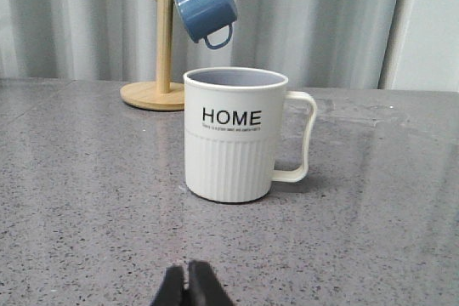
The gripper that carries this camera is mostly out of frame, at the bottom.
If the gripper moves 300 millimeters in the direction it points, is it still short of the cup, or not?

no

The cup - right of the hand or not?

yes

